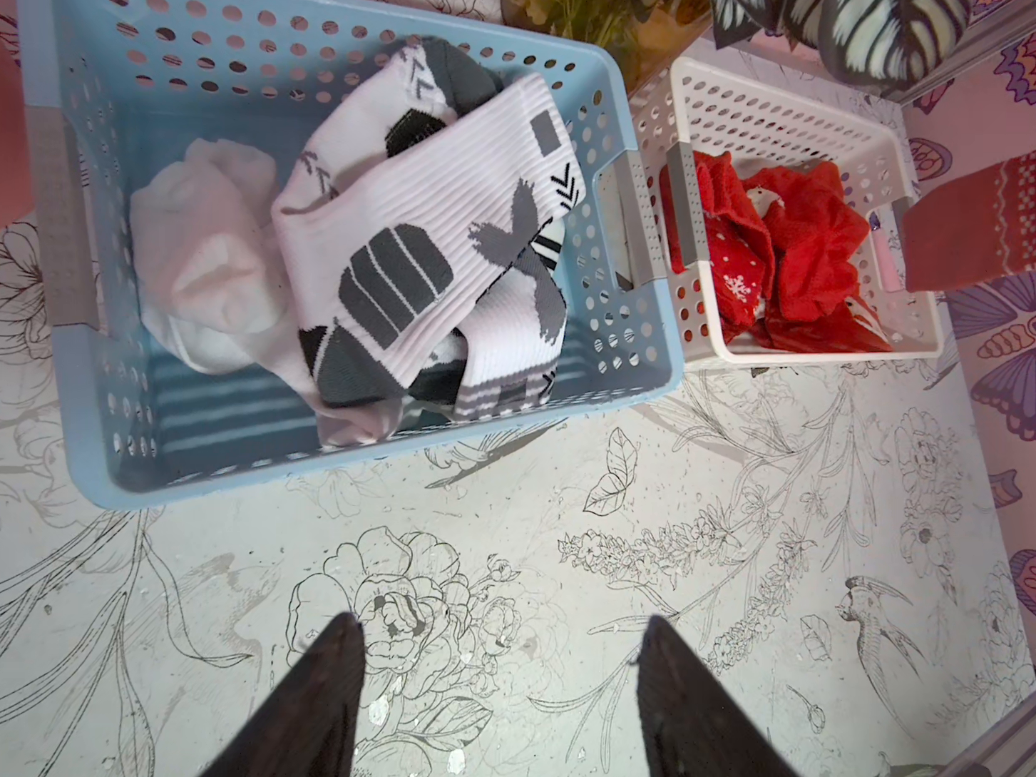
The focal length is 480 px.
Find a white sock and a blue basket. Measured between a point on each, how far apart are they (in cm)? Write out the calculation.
White sock: at (391, 276), depth ~ 23.1 cm
Blue basket: at (167, 56), depth ~ 24.0 cm
Difference across the image ~ 15.5 cm
Depth difference = 24.0 - 23.1 = 0.9 cm
Total distance = sqrt(difference across the image**2 + depth difference**2) = sqrt(15.5**2 + 0.9**2) = 15.5 cm
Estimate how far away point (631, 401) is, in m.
0.276
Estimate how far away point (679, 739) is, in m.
0.075
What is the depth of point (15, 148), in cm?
21.2
